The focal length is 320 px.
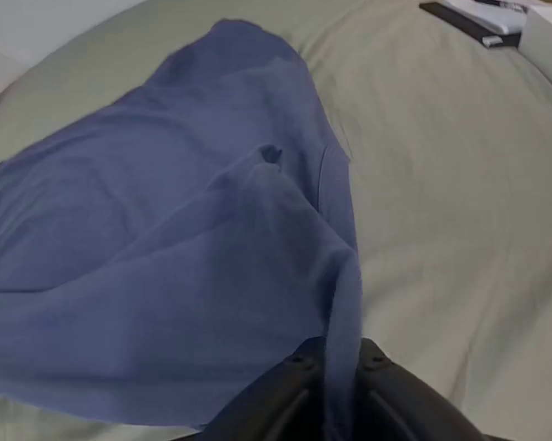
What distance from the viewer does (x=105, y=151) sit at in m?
0.305

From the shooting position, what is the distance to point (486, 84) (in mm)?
244

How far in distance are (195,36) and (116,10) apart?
72.2 cm

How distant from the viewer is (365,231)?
0.200 metres

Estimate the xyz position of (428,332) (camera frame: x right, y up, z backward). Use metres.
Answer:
(0.083, -0.064, -0.155)

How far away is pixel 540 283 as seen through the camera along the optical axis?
0.144 m

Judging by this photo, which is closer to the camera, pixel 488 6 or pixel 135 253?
pixel 135 253

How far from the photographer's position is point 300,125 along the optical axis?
0.217 meters

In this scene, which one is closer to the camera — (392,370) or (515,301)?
(392,370)

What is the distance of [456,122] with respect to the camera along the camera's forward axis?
0.228 metres

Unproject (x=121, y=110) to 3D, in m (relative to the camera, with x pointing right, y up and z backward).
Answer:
(-0.181, 0.122, -0.328)

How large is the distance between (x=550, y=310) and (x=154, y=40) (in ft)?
2.228

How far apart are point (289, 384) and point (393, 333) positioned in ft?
0.346

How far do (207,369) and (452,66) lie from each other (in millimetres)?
345

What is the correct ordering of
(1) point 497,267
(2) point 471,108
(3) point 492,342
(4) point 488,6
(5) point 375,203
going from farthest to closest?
(4) point 488,6 → (2) point 471,108 → (5) point 375,203 → (1) point 497,267 → (3) point 492,342

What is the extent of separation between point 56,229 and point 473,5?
0.581m

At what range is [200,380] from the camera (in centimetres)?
16.0

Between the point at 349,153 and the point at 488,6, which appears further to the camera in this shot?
the point at 488,6

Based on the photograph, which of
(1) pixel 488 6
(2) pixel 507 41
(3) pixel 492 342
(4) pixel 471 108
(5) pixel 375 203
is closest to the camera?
(3) pixel 492 342

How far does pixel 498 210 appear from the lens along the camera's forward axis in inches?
7.00

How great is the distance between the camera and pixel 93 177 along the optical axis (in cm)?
29.0

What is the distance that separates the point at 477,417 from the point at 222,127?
0.868ft

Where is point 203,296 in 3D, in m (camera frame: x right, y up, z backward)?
(-0.043, -0.044, -0.181)
